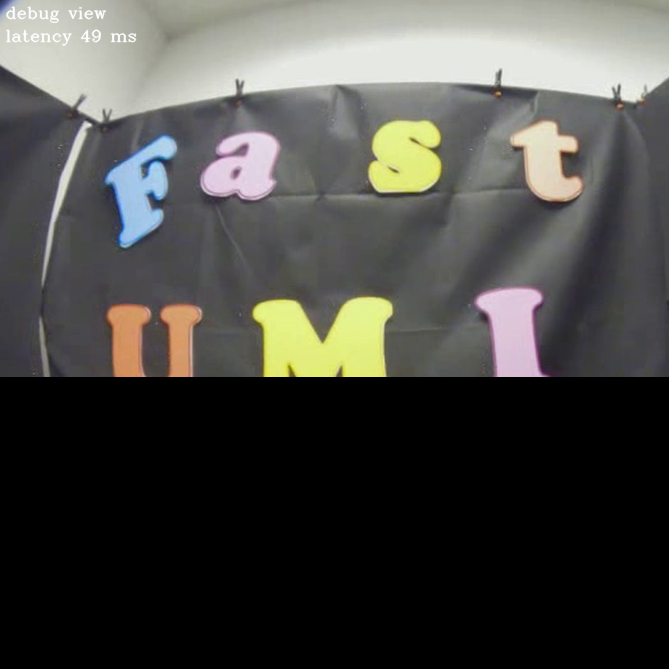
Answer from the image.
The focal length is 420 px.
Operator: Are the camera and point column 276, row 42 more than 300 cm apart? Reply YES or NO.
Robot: NO
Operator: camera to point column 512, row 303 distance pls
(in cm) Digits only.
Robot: 81.9
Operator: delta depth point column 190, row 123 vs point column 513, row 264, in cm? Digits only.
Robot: 37.6
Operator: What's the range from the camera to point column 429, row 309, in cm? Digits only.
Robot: 87.3
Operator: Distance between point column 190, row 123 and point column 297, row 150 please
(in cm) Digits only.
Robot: 39.9
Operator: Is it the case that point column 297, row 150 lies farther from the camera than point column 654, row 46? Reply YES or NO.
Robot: NO
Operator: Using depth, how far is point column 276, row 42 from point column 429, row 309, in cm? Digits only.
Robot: 138.3
